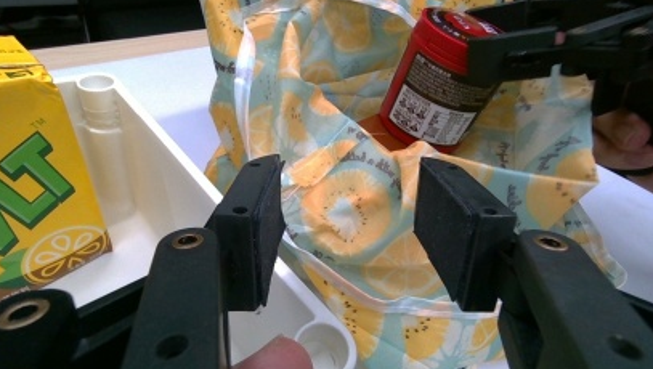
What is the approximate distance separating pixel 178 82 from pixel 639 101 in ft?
1.171

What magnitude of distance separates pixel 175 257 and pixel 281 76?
0.434ft

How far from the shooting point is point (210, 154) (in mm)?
277

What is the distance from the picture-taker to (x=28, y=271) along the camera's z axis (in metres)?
0.162

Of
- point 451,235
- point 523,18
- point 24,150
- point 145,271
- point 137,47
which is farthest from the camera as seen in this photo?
point 137,47

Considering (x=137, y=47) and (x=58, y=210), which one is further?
(x=137, y=47)

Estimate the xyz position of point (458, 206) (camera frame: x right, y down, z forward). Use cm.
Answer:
(3.2, 0.5, 8.4)

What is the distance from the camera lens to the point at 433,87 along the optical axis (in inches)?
7.57

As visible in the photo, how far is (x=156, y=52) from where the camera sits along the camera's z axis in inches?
16.12

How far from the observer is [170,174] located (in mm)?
160

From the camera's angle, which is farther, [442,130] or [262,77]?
[442,130]

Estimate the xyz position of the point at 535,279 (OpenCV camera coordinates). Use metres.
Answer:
(0.038, 0.018, 0.063)

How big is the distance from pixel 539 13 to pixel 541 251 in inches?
8.60

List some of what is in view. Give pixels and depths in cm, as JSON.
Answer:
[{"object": "can", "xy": [437, 81], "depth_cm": 18.9}]

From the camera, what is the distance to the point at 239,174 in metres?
0.097

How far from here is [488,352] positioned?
0.171 m

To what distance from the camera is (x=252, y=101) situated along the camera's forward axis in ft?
0.554

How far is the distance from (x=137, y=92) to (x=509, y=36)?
11.95 inches
